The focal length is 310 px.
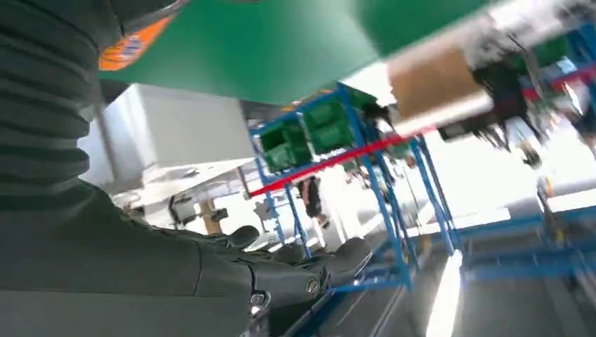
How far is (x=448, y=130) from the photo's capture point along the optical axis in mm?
1888
